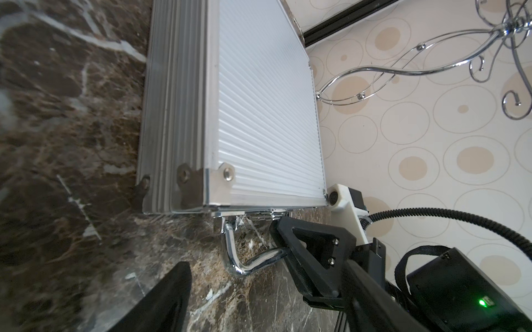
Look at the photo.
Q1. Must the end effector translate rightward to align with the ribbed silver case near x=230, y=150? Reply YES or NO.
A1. NO

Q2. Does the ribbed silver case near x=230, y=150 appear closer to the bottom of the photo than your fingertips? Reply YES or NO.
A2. NO

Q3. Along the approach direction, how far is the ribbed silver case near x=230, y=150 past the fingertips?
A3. 0.027 meters

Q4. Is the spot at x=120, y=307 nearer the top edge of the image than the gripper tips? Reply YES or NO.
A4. NO

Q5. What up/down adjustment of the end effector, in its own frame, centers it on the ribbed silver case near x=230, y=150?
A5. up 0.051 meters

